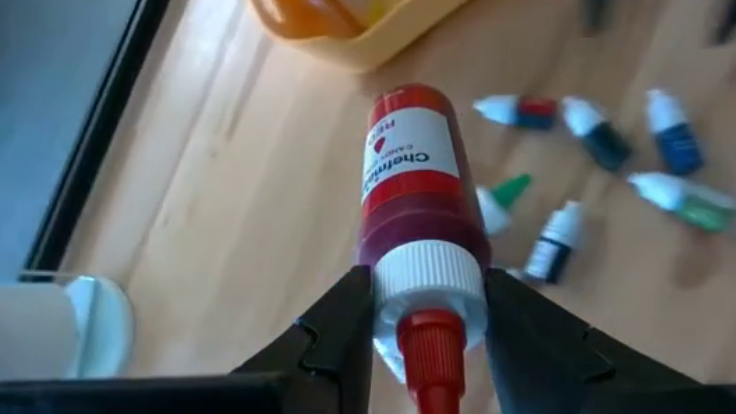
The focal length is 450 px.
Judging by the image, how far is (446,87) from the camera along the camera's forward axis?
12.02 inches

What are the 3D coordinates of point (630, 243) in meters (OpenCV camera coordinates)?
(0.145, 0.020, 0.239)

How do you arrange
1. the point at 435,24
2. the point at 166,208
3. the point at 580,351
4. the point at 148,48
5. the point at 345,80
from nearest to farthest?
the point at 580,351
the point at 435,24
the point at 345,80
the point at 166,208
the point at 148,48

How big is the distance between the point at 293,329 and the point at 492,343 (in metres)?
0.047

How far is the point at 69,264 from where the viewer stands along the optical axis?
450mm

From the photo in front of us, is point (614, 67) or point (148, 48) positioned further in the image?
point (148, 48)

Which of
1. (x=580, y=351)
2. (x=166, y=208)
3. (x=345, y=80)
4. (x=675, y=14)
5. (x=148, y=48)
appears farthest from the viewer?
(x=148, y=48)

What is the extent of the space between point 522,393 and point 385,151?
78 mm

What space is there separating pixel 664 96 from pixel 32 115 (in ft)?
8.979

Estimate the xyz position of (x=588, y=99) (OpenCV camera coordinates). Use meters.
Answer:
(0.132, -0.064, 0.262)

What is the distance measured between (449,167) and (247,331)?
0.874 ft

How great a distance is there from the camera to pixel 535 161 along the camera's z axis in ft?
0.885

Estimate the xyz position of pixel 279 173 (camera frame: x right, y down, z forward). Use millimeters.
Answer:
(-68, -26, 356)

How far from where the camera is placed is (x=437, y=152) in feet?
0.423

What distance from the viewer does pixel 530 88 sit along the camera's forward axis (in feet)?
0.916

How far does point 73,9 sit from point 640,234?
279.2cm

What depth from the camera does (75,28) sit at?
2.262 meters

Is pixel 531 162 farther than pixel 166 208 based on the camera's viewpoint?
No

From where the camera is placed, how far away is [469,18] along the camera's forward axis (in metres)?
0.307

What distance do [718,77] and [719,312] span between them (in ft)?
0.416

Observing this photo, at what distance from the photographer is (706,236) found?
223 millimetres

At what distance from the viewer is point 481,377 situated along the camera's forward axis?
26.2cm

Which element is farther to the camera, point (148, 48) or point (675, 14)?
point (148, 48)
